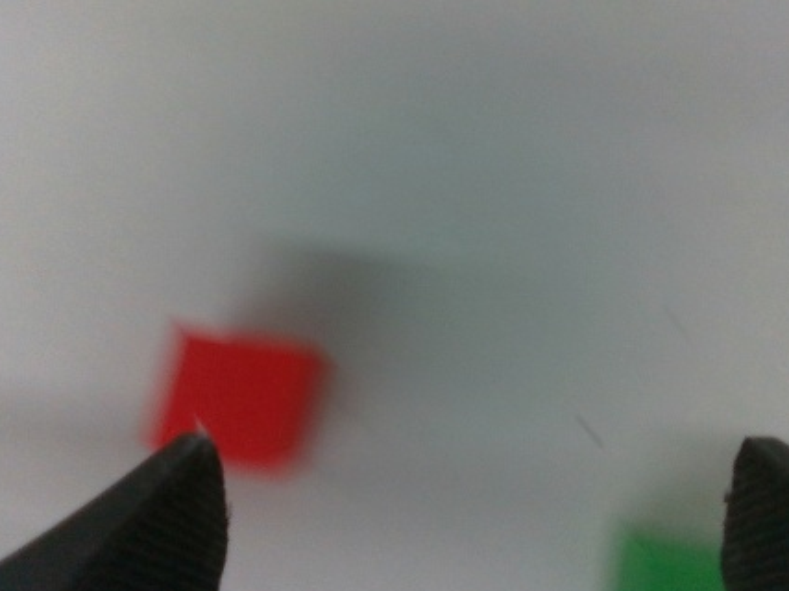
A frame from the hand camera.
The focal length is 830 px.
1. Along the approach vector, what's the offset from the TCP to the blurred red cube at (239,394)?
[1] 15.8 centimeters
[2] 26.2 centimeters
1
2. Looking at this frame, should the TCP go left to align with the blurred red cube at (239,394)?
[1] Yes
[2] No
1
